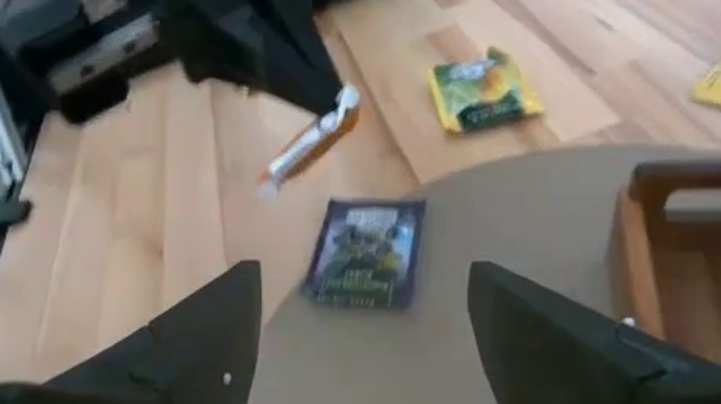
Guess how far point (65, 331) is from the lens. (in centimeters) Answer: 32.8 centimeters
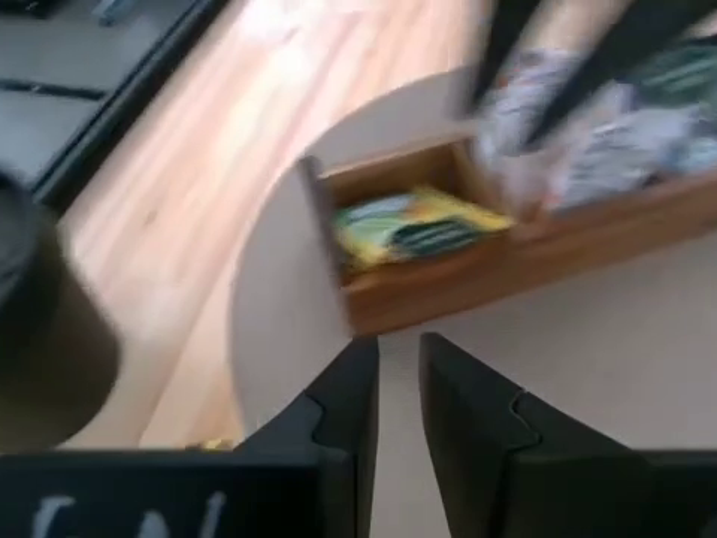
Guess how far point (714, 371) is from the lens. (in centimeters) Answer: 21.8 centimeters
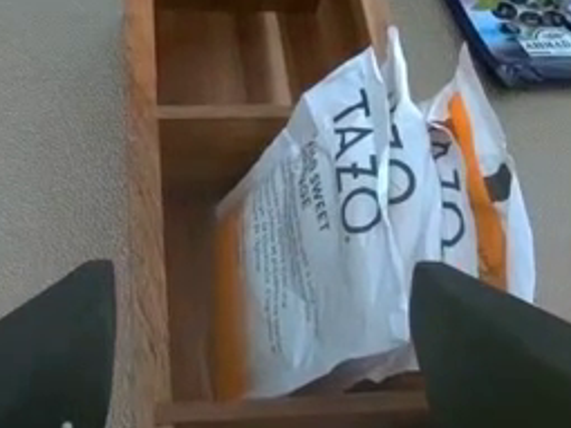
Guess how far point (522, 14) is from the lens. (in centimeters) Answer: 29.5 centimeters
